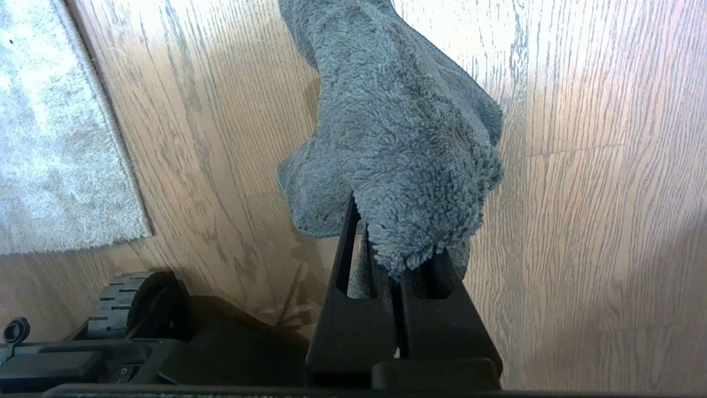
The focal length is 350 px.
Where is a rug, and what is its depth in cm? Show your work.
Position in the image: (49, 155)
Edge pixels: (75, 28), (75, 250)
Size in pixels = 250 − 28 = 222 px
Actual size ≈ 28.8 cm
Depth = focal length × actual size / size in pixels = 350 × 28.8 / 222 = 45.4 cm
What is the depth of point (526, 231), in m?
0.506
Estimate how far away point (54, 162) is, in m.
0.453
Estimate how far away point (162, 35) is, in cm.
41.7
